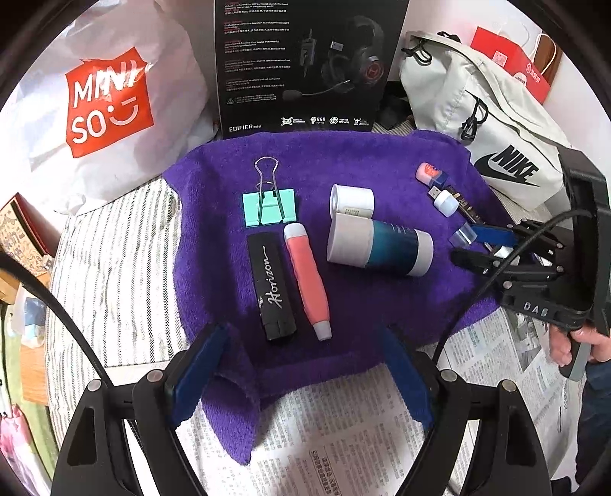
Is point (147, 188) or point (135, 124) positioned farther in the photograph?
point (147, 188)

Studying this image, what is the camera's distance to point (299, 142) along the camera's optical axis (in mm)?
209

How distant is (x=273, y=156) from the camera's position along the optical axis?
208 millimetres

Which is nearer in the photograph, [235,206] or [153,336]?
[153,336]

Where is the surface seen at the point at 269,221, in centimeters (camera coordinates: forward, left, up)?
(18.5, 2.6, 3.5)

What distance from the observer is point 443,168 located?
0.250 m

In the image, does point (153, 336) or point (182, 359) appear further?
point (153, 336)

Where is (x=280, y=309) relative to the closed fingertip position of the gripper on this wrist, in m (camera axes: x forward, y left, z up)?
(0.015, 0.013, 0.007)

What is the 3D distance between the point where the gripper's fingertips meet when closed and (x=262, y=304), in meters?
0.030

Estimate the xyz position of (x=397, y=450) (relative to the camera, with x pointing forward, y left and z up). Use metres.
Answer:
(0.115, -0.067, -0.129)

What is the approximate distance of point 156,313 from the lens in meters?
0.150

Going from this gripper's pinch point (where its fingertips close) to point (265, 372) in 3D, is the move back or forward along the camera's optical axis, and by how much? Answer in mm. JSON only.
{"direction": "back", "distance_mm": 23}

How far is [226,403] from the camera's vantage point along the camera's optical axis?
94mm

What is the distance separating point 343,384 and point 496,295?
16.6cm

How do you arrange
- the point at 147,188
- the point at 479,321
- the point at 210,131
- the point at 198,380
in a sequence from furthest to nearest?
1. the point at 210,131
2. the point at 147,188
3. the point at 479,321
4. the point at 198,380

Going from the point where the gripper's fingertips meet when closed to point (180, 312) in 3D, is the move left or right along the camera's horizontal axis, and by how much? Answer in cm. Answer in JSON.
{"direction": "left", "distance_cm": 6.7}

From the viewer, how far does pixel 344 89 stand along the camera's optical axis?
0.737 feet

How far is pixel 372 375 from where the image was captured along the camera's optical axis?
14.3 cm

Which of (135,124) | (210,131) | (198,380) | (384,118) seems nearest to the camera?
(198,380)

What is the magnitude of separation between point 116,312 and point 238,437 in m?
0.139

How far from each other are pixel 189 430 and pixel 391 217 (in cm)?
23.8

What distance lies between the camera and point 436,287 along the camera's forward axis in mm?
175

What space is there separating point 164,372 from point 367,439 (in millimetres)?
132

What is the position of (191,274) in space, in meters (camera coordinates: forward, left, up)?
(0.130, 0.066, -0.006)

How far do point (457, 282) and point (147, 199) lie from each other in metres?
0.316

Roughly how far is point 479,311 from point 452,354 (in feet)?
0.157

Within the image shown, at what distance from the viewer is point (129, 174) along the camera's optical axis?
0.177m
